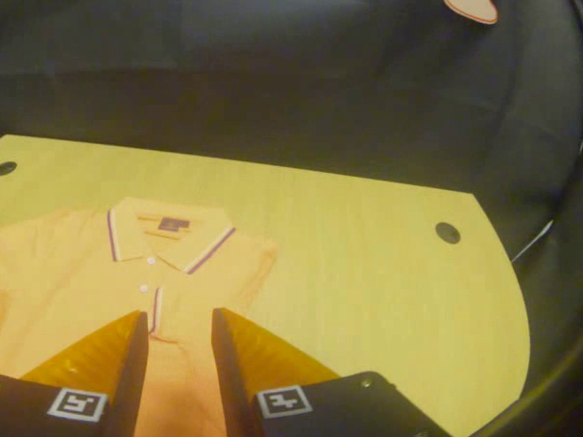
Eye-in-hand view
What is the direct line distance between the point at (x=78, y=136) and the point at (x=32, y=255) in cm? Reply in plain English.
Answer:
roughly 38.8cm
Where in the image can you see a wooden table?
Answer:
(x=360, y=279)
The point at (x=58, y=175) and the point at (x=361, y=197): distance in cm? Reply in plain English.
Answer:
~54.9cm
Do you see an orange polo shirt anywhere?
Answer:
Yep
